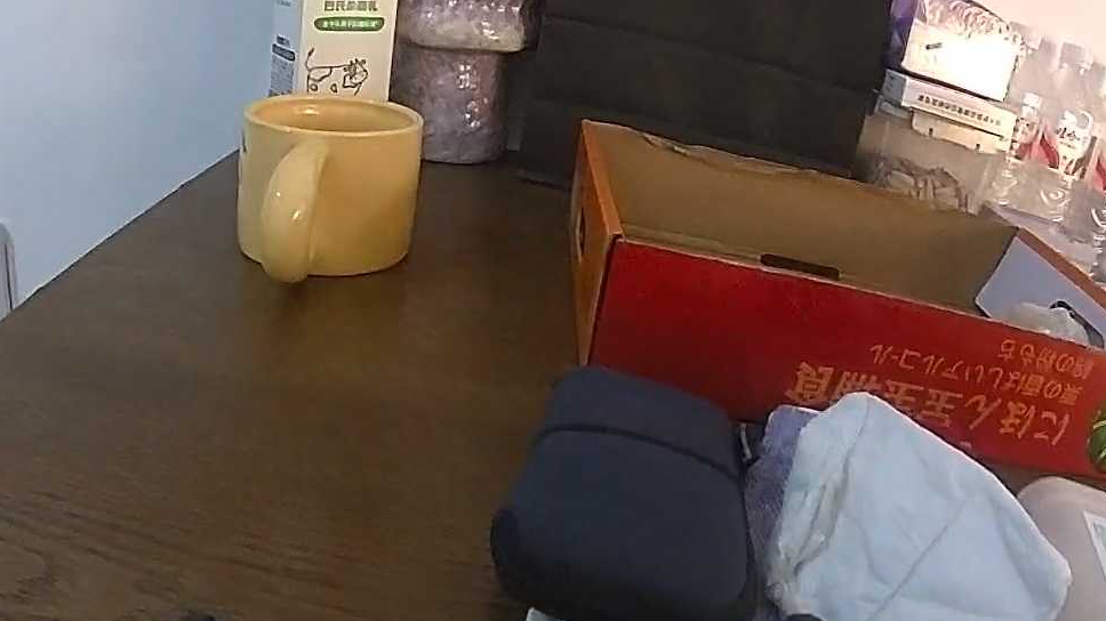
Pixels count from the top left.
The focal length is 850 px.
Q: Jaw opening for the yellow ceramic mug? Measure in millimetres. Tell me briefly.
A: About 92 mm, judging by the image.
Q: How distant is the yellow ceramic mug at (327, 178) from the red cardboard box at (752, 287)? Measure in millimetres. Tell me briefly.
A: My estimate is 205 mm.
